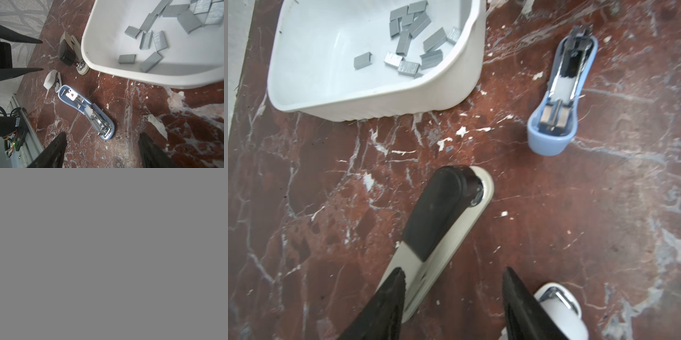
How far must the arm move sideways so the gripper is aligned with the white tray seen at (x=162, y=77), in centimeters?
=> right by 4.3 centimetres
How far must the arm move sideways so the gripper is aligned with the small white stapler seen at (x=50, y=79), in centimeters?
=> left by 12.6 centimetres
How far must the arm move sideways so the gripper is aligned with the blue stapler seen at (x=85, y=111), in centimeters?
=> left by 2.4 centimetres
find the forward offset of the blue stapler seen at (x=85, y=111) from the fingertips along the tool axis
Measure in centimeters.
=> 6.9 centimetres
